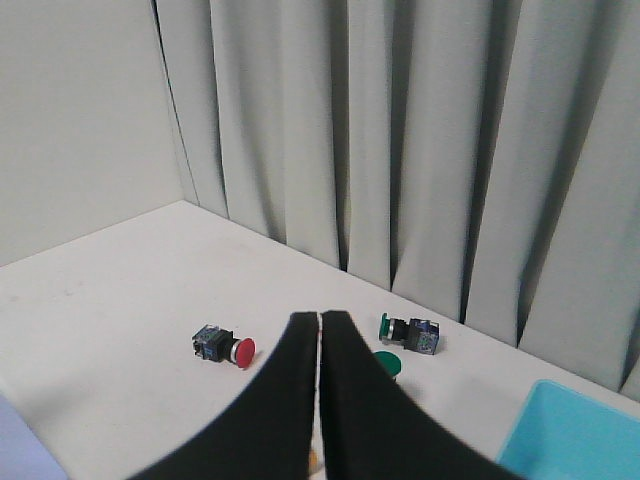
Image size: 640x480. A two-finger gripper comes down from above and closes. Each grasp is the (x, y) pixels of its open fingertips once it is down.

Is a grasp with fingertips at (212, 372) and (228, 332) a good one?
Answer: Yes

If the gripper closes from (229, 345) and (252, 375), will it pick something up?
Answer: No

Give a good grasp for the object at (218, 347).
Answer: [[190, 355], [258, 353]]

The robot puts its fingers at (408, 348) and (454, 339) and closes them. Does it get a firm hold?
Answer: No

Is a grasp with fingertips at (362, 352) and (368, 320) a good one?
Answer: No

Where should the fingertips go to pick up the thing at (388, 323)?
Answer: [[375, 337], [441, 349]]

